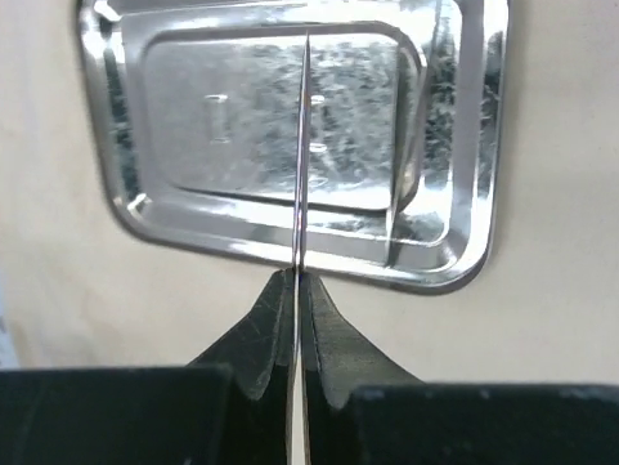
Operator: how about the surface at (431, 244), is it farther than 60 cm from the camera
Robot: Nope
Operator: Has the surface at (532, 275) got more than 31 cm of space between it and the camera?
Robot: Nope
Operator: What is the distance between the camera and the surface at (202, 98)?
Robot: 28.4 cm
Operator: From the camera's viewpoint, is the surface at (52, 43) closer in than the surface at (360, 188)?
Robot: Nope
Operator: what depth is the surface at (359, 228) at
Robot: 27.0 cm
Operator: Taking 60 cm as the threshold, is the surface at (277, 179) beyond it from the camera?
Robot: Nope
